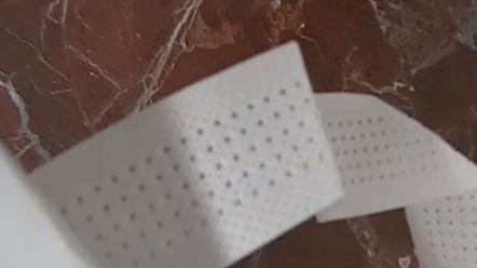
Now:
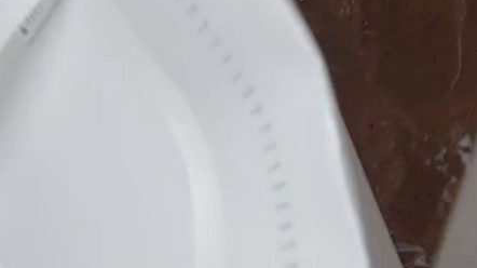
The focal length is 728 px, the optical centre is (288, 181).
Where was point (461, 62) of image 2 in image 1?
out of view
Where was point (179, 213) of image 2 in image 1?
moved
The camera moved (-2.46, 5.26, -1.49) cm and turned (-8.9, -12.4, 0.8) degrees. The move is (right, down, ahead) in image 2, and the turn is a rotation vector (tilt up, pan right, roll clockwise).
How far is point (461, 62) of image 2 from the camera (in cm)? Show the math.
Same point in image 1: out of view, so can't triangulate
Depth ≈ 34.1 cm
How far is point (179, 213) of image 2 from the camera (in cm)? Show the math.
Same point in image 1: it moved, so can't triangulate
Depth ≈ 10.1 cm
